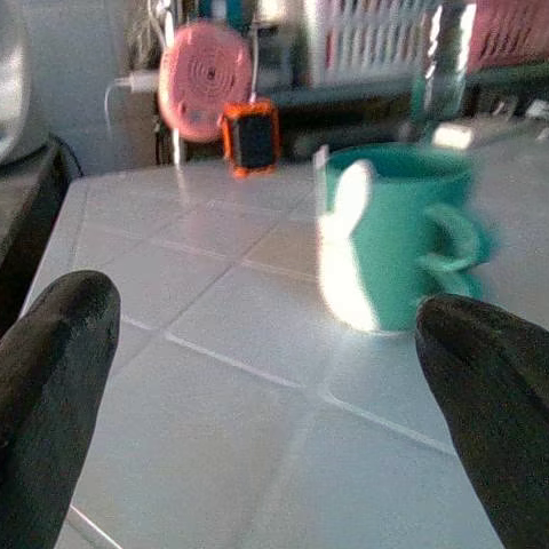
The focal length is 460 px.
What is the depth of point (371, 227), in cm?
22.5
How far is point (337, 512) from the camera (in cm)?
17.0
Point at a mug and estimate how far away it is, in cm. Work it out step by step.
Pixel: (399, 243)
Endpoints: (318, 240), (486, 235)
Apparent span = √((486 − 318)² + (240 − 235)²) = 168 px
Physical span ≈ 8.7 cm
Depth = focal length × physical span ÷ apparent span = 460 × 8.7 ÷ 168 = 23.8 cm
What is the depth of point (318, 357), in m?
0.253
